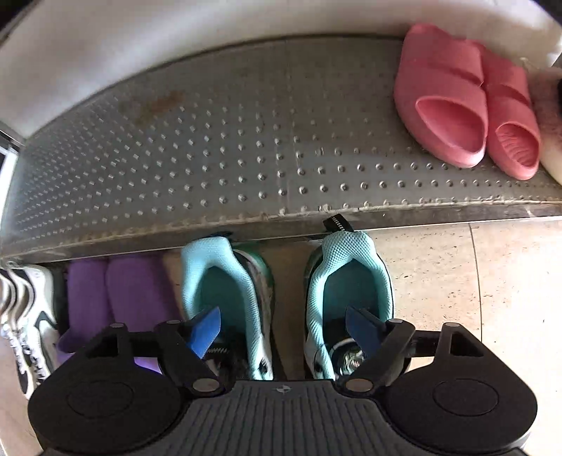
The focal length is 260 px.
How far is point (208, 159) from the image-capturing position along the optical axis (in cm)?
25.3

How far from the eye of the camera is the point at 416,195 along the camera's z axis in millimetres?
226

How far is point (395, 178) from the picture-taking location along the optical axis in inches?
9.12

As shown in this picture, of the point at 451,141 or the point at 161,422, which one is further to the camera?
the point at 451,141

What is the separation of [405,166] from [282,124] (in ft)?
0.444

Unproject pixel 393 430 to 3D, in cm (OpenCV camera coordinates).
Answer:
(2.2, 3.8, 3.9)

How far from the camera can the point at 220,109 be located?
0.879 ft

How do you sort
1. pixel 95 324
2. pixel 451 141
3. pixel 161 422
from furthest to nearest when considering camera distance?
pixel 95 324 → pixel 451 141 → pixel 161 422

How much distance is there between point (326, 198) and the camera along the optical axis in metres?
0.233

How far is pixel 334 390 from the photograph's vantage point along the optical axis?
0.054 m

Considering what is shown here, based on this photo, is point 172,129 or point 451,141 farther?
point 172,129

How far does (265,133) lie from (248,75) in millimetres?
104

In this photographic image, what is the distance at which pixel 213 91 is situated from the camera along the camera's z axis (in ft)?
0.908

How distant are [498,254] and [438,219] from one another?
5.30 inches

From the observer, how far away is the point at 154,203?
9.74 inches

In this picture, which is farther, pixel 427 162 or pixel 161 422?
pixel 427 162

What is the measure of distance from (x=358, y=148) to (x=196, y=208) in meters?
0.170

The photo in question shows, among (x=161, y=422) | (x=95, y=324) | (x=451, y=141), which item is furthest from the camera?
(x=95, y=324)

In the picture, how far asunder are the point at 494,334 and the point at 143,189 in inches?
17.82

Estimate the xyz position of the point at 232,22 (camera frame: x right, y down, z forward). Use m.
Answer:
(-0.073, -0.297, 0.250)

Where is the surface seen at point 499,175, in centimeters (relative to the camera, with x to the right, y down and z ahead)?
(24.5, -7.8, 21.8)

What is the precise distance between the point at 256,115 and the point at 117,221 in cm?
19.6

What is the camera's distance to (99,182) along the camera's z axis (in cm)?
26.4
